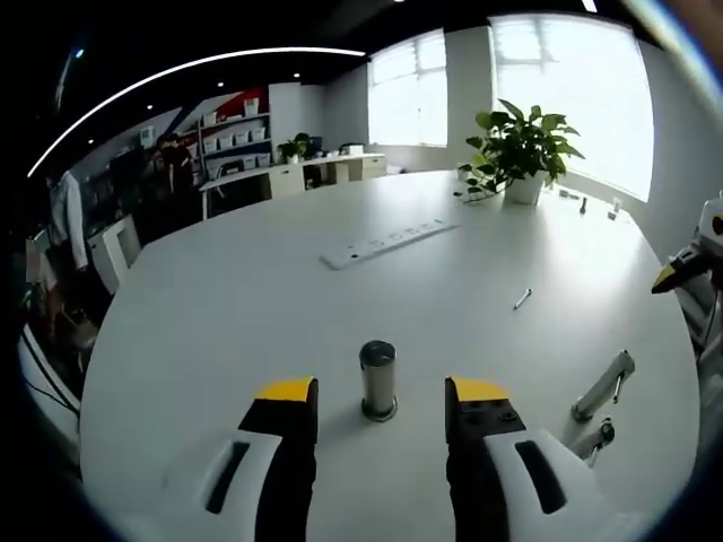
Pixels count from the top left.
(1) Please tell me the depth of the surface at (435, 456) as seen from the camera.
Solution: 11.9 cm
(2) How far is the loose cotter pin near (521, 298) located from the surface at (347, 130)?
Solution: 497.4 cm
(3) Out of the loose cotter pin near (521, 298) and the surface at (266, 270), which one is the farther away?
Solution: the surface at (266, 270)
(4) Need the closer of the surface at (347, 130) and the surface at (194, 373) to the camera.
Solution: the surface at (194, 373)
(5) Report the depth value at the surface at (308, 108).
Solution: 423.9 cm
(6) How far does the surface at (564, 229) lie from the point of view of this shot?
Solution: 48.5 cm
